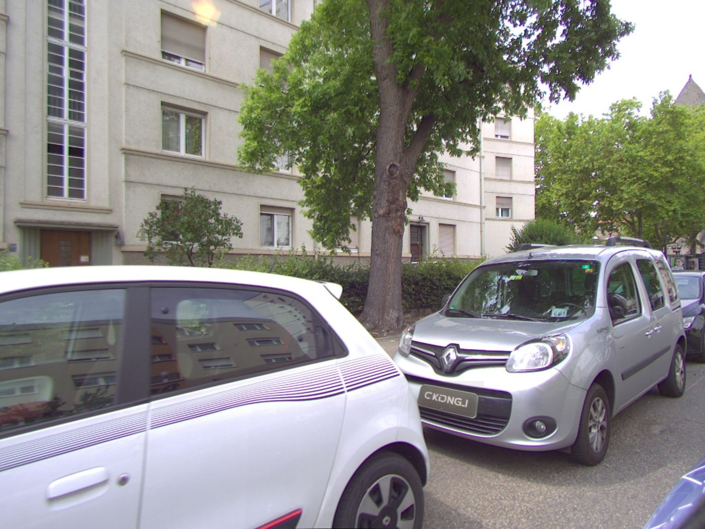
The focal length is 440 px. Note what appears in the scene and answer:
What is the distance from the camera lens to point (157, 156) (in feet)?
46.7

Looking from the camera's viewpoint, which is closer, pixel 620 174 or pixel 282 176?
pixel 282 176

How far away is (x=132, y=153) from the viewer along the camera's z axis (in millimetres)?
13747

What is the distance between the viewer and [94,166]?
1329 centimetres

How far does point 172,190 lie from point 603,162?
1478 inches

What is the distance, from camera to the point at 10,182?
1180 centimetres

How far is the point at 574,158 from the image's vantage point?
40.7m

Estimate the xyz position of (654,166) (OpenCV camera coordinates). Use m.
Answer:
(27.00, -8.43, 39.49)

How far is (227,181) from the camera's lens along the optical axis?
15.8m

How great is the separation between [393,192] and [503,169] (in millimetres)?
27999

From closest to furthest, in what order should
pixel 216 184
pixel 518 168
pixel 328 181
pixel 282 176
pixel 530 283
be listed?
pixel 530 283
pixel 328 181
pixel 216 184
pixel 282 176
pixel 518 168

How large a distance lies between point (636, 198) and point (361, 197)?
36.5m

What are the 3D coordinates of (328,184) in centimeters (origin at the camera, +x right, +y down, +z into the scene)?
(-61, -192, 1098)

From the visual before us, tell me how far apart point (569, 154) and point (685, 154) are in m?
9.36

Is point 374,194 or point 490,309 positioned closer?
point 490,309

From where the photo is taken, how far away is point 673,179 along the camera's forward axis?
41833mm

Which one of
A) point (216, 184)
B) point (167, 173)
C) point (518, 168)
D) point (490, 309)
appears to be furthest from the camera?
point (518, 168)

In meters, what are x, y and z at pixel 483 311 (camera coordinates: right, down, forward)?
(1.31, 0.45, 4.43)

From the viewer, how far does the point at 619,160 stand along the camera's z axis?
1587 inches

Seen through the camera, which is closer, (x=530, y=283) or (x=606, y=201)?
(x=530, y=283)

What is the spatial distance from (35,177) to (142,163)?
2.91 m

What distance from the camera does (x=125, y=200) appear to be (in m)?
13.6

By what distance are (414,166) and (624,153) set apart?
1537 inches
